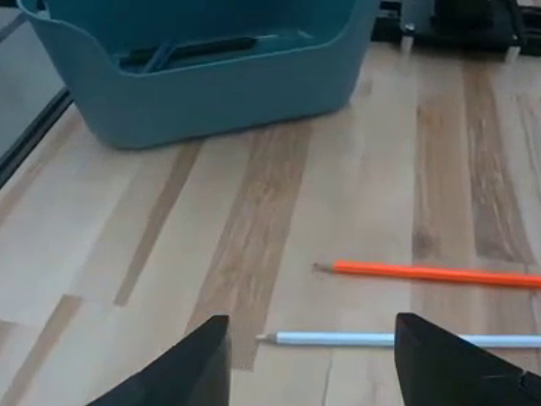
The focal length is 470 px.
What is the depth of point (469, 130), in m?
0.41
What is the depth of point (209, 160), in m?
0.39
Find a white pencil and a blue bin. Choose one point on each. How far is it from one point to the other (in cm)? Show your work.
White pencil: at (285, 339), depth: about 28.2 cm
Blue bin: at (220, 75), depth: about 35.0 cm
Difference in the image plane: about 19.0 cm
Depth difference = 35.0 - 28.2 = 6.8 cm
Total distance = sqrt(difference in the image plane^2 + depth difference^2) = sqrt(19.0^2 + 6.8^2) = 20.2 cm
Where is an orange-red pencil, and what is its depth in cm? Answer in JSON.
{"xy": [346, 267], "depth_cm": 31.4}
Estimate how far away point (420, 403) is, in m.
0.09
